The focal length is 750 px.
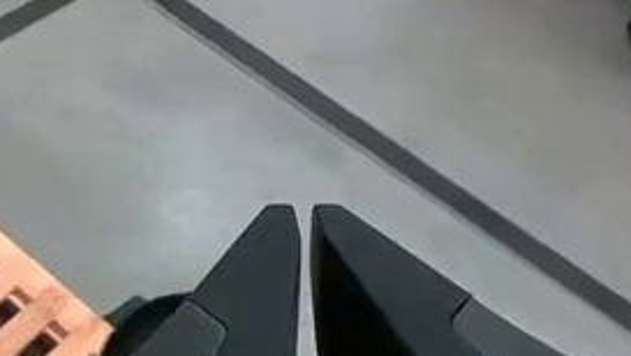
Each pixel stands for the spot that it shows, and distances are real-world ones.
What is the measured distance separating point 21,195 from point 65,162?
0.123 metres

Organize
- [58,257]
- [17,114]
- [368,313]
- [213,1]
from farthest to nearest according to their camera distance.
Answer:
[213,1], [17,114], [58,257], [368,313]

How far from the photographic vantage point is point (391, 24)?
2.139 metres

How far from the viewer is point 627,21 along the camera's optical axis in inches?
93.08

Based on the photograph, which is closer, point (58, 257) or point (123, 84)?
point (58, 257)

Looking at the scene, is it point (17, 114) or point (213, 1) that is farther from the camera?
point (213, 1)

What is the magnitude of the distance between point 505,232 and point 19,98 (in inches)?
45.58

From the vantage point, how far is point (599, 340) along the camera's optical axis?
1.654 m

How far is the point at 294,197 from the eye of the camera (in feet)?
5.591

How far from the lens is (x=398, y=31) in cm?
212.4

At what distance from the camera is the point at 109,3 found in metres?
1.951

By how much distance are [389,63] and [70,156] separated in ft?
2.889

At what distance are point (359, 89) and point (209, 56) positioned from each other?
0.396 meters

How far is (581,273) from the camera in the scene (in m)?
1.752

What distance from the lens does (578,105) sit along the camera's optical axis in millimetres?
2092

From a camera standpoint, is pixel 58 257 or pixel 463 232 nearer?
pixel 58 257

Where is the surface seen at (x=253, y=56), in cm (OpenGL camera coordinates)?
(-16.5, 31.7, -194.0)

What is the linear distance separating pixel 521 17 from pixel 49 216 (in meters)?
1.490

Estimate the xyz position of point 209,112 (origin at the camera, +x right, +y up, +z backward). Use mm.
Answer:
(-258, 160, -1794)

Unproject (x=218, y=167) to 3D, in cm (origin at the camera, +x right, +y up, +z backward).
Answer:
(-22.3, 2.6, -170.5)

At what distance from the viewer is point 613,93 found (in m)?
2.147

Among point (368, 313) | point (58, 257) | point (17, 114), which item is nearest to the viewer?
point (368, 313)

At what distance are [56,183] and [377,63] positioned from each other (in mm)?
904
